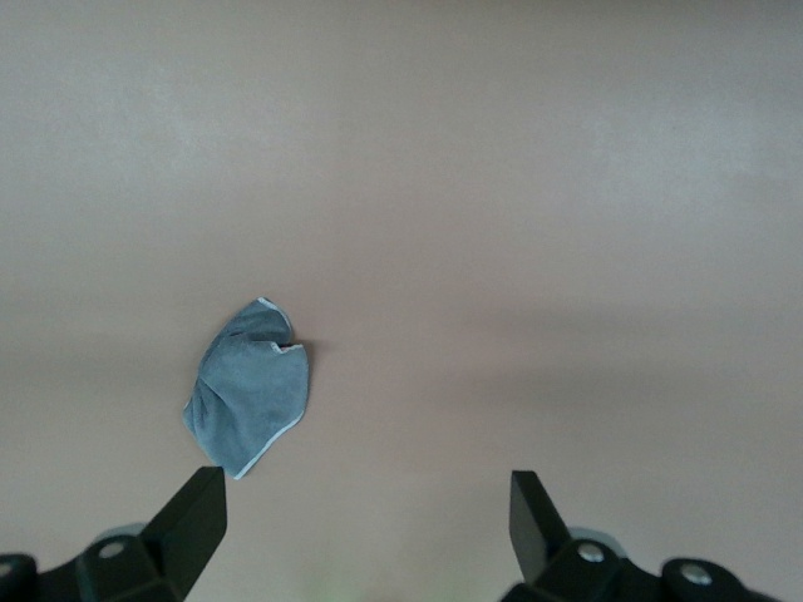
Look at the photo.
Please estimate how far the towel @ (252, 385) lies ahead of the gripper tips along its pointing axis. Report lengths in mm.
400 mm

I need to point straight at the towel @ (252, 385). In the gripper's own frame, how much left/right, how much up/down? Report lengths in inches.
Left 6.4 in / down 3.3 in

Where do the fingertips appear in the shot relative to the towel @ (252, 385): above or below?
Below

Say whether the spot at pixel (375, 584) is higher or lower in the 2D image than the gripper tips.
Lower

